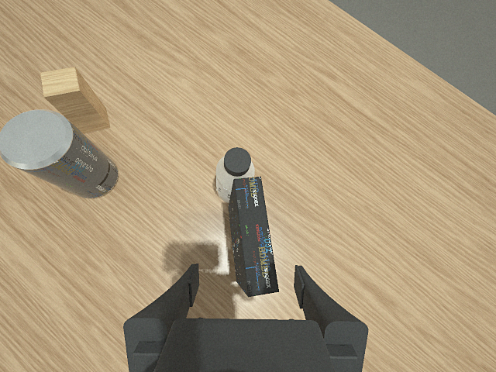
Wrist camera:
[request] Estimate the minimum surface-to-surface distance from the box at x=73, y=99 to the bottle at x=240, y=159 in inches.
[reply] 7.4 in
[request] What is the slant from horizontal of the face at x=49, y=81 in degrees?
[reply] 0 deg
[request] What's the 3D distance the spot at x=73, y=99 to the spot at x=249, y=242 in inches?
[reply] 11.2 in
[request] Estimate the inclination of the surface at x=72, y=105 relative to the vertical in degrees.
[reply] 0 deg
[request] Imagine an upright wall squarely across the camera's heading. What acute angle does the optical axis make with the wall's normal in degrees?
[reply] 72 deg
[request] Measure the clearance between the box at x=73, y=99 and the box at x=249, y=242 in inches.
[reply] 8.8 in
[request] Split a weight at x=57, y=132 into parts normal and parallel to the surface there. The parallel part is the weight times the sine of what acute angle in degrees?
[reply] 0 deg
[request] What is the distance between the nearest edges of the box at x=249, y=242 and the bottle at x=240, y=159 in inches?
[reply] 0.2 in
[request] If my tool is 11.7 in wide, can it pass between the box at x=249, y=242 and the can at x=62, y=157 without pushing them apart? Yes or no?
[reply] no
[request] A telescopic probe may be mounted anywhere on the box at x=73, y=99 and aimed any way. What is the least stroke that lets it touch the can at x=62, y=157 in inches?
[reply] 1.6 in
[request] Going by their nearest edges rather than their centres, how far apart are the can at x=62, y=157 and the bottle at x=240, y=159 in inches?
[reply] 5.6 in
